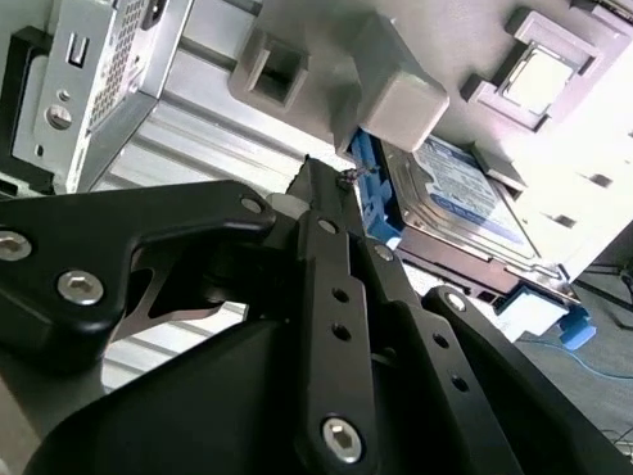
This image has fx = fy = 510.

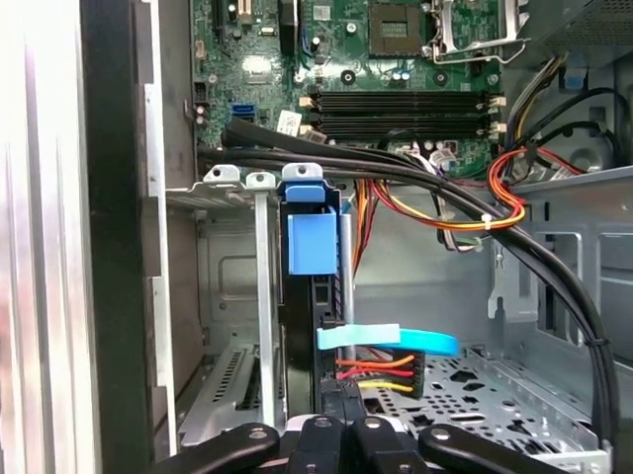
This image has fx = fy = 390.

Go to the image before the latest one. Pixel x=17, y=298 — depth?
6.5cm

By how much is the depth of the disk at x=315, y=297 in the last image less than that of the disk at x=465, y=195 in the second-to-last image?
10.7cm

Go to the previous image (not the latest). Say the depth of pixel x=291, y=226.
12.3cm

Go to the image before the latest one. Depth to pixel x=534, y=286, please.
23.9cm

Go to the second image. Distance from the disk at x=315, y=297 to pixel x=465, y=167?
20.6cm

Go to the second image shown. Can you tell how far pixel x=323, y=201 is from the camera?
16.6cm

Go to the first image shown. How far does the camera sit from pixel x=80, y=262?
7.6cm

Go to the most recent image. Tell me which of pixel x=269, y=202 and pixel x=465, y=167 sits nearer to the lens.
Pixel x=269, y=202

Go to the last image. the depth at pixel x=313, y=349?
17.4cm

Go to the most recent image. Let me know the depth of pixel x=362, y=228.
25.9cm

